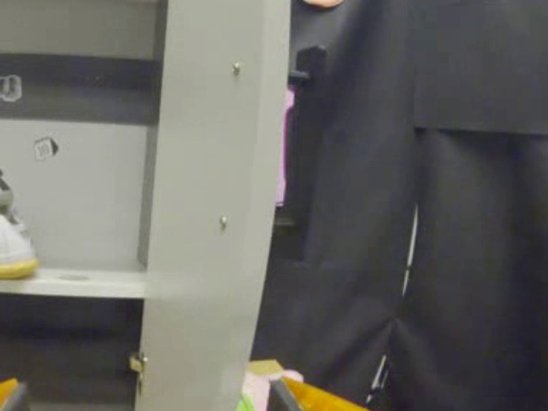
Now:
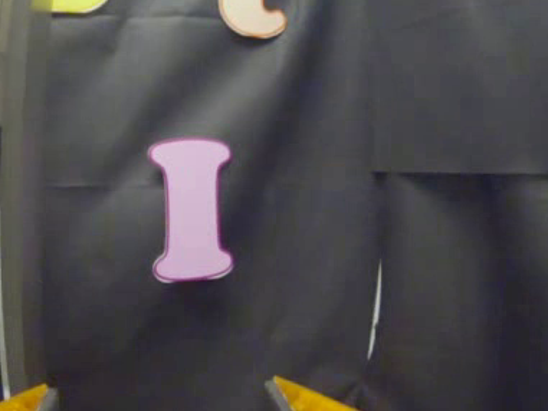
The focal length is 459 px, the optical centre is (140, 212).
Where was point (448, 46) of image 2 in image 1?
[481, 26]
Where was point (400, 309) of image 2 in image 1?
[432, 249]
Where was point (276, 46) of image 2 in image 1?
[336, 14]
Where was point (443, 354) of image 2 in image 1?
[469, 288]
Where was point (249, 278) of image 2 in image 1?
[307, 212]
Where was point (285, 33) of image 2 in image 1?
[343, 4]
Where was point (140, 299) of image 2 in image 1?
hidden
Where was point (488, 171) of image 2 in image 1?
[511, 131]
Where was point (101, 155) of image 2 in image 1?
hidden
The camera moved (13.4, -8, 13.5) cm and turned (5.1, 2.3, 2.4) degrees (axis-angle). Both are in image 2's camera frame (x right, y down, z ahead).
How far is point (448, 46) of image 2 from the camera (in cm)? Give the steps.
Match in image 1: (481, 26)
Lens distortion: too large to triangulate
Depth by eye ≈ 69.5 cm
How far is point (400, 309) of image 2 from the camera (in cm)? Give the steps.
Match in image 1: (432, 249)
Lens distortion: too large to triangulate
Depth by eye ≈ 88.6 cm
